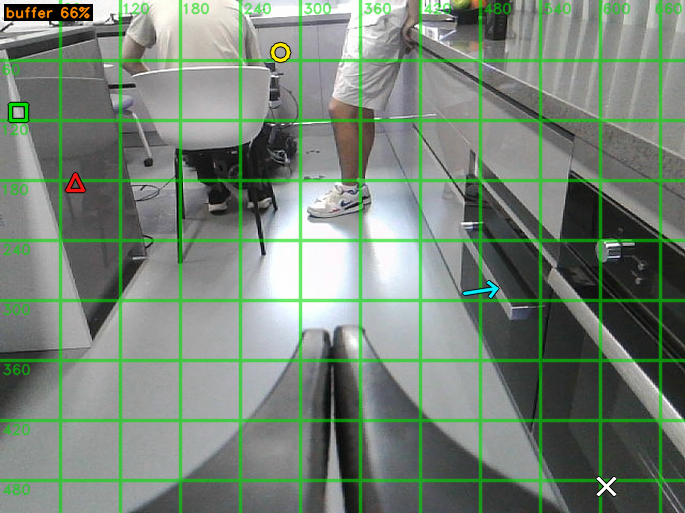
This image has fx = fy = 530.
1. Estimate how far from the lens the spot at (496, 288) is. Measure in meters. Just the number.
1.18
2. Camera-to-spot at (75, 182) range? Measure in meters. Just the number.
1.71
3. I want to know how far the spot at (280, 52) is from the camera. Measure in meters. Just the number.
3.70
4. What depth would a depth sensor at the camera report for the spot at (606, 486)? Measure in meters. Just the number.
0.84
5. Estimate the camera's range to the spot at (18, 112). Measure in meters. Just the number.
1.41
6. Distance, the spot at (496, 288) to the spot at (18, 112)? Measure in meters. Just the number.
1.29
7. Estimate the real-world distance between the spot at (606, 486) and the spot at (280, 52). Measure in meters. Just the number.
3.40
